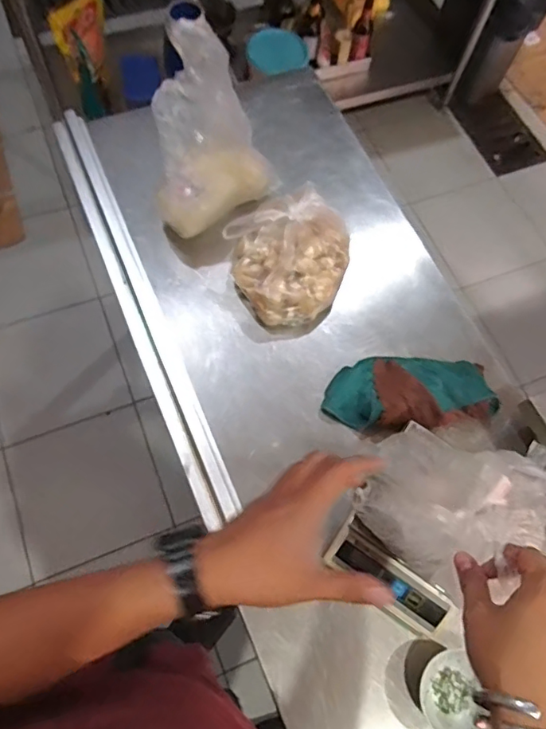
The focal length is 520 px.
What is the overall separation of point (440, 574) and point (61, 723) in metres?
0.389

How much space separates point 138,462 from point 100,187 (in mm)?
848

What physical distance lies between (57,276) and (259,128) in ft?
3.243

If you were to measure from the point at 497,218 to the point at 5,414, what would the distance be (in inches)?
69.81

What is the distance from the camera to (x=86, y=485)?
150.1cm

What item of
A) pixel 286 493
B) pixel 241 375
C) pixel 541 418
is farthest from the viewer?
pixel 241 375

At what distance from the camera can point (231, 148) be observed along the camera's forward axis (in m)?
0.815

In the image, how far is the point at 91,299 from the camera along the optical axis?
1692 mm

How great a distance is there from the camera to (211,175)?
83.4cm

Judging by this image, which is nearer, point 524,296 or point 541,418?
point 541,418

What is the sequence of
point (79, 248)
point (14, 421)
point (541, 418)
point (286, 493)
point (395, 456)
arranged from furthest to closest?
point (79, 248) > point (14, 421) > point (541, 418) > point (395, 456) > point (286, 493)

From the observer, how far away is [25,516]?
57.88 inches

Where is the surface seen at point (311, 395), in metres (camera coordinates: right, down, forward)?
(0.062, 0.050, 0.842)

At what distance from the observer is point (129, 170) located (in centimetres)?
93.3

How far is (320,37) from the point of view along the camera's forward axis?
1.813m

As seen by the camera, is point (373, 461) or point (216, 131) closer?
point (373, 461)

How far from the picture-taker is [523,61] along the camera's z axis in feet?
7.180

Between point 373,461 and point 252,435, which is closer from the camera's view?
point 373,461

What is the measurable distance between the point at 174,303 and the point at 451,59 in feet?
5.571

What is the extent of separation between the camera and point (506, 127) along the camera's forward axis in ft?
6.884

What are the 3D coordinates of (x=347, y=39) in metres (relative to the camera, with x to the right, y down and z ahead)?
(0.257, -1.121, 1.825)

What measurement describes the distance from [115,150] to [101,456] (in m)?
0.896

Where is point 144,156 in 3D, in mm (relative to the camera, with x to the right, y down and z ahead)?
(-230, -371, 941)
